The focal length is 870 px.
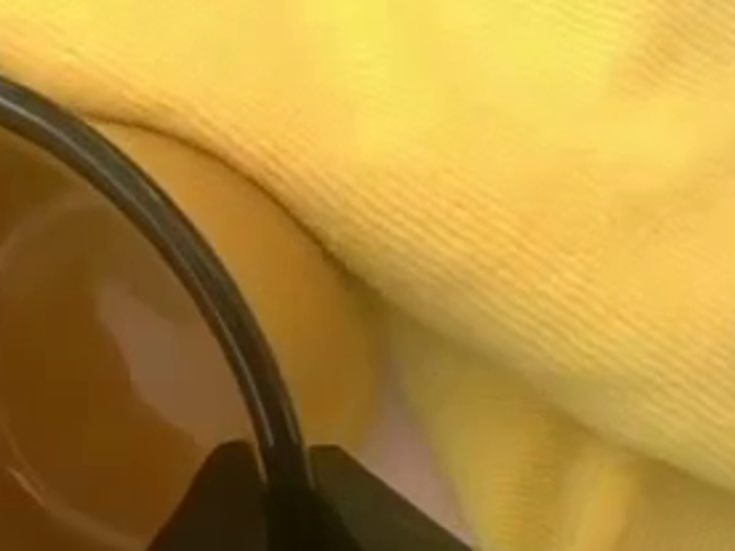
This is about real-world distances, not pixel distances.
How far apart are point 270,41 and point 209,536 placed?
0.364 ft

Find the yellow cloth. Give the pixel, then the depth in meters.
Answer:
(563,187), 0.163 meters

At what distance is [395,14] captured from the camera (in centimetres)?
17.0

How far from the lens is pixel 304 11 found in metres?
0.17

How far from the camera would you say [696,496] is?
7.26 inches

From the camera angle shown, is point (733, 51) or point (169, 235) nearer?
point (169, 235)

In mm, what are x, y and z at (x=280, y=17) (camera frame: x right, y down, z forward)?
(-17, -48, 165)

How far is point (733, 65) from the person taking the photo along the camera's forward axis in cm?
17.1

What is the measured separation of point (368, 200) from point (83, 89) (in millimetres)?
55

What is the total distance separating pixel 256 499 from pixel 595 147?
0.349 feet

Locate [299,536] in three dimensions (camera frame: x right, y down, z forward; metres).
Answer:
(-0.006, 0.023, 0.075)

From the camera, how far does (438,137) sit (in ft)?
0.53

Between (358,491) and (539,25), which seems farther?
(539,25)

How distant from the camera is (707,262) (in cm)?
16.6

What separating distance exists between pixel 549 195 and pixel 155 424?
8.3cm

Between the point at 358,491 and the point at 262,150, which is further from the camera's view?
the point at 262,150

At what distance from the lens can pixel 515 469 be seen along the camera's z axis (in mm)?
181

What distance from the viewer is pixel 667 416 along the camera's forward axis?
0.17m
